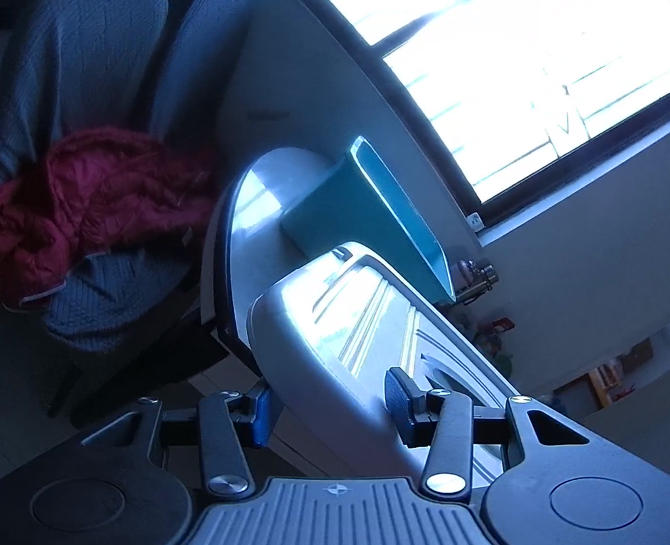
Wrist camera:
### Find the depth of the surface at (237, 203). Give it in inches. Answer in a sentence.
The surface at (237, 203) is at a depth of 22.5 inches.

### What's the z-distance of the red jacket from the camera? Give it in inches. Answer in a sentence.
In camera coordinates, the red jacket has a depth of 23.0 inches.

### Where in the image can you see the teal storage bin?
(372, 214)

